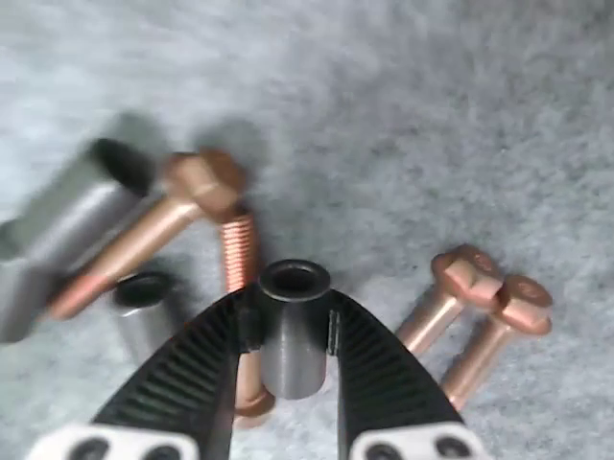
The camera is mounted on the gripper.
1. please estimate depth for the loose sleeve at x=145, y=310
About 11.7 centimeters.
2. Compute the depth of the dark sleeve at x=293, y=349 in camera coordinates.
About 11.3 centimeters.
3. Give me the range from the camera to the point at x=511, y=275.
About 12.7 centimeters.
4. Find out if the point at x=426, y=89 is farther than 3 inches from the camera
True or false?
True.
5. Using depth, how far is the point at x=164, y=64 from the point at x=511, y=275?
About 10.8 centimeters.
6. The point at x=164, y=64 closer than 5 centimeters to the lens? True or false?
False.
